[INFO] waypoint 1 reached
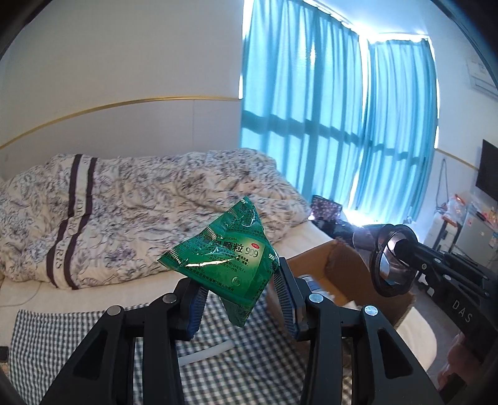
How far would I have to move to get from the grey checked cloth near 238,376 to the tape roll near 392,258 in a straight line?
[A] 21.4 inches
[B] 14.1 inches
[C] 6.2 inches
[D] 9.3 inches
B
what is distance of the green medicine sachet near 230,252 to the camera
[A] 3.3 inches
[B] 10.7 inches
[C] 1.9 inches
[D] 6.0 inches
A
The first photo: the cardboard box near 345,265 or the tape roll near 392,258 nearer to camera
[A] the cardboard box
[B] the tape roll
B
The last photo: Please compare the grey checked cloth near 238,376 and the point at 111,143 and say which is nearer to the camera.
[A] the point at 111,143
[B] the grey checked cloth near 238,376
B
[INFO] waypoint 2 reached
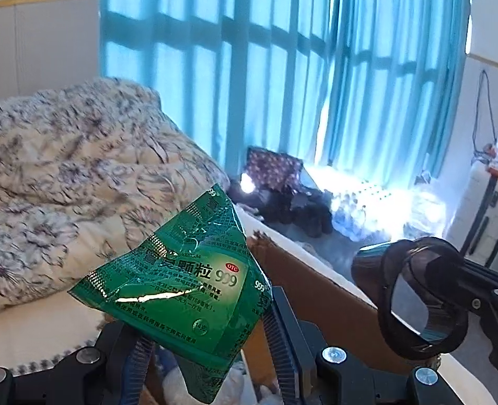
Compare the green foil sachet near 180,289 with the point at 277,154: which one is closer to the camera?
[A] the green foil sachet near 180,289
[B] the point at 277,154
A
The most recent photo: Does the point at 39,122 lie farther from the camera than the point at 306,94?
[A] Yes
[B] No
B
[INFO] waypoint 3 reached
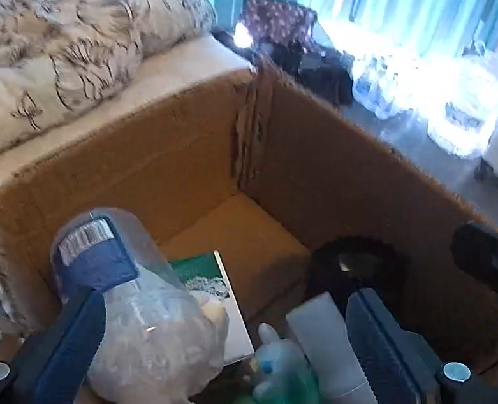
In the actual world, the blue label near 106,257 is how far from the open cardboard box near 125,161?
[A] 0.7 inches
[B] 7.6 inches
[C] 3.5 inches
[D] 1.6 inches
C
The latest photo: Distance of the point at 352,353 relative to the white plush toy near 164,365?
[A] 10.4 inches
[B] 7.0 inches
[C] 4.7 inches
C
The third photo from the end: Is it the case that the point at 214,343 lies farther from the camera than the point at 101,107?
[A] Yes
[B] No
B
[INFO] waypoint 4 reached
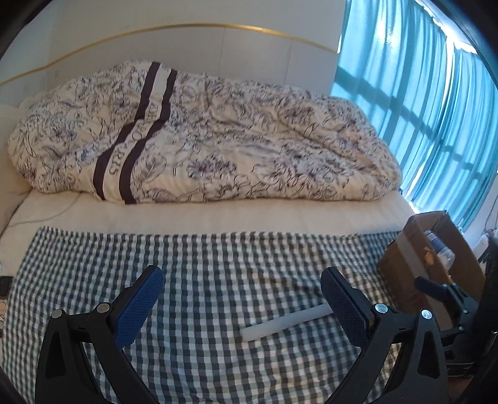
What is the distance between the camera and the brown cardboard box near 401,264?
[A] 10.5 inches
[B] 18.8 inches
A
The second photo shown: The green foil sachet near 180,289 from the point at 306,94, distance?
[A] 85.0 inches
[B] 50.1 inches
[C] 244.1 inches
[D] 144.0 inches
A
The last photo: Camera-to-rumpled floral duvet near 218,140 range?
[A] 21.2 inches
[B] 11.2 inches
A
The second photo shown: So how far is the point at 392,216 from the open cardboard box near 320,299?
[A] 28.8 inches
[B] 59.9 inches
B
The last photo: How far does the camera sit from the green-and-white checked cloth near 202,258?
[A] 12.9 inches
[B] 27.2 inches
A
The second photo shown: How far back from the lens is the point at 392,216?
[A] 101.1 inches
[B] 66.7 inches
B
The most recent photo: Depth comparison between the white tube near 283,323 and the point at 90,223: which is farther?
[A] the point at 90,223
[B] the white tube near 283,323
A
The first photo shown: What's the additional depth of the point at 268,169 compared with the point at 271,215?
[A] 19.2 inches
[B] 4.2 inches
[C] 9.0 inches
C
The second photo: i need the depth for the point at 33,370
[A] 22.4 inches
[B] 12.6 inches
B
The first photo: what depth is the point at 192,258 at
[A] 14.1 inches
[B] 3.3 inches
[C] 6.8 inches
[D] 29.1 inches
B
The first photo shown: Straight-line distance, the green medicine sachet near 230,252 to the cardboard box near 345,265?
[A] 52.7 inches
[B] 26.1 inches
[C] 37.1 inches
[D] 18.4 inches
D
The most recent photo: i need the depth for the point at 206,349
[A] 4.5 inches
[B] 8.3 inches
B
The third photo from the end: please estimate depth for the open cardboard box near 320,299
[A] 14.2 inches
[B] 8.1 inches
A
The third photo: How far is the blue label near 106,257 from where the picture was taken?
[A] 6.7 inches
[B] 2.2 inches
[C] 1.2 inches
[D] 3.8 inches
A
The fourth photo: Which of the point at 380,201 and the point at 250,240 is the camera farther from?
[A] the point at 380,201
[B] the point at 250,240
A
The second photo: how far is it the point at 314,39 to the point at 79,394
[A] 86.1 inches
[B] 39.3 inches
A
